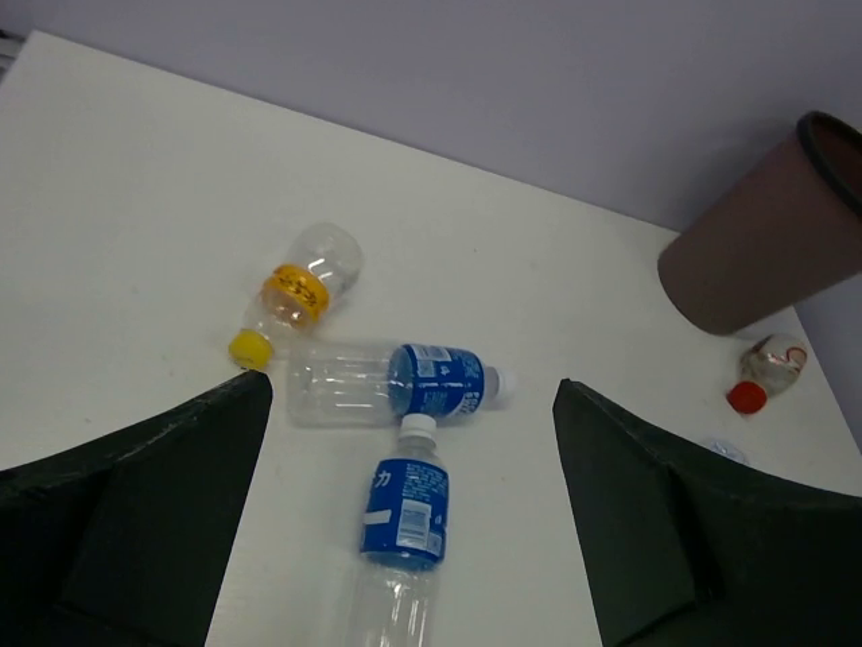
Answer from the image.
To center on the blue-labelled bottle located at (372,383), the arm must translate left.
From the end effector fingertips to the Pocari Sweat bottle located at (402,549) it is 256mm.
The blue-labelled bottle located at (372,383) lies ahead of the gripper tips, along the gripper axis, by 187mm.
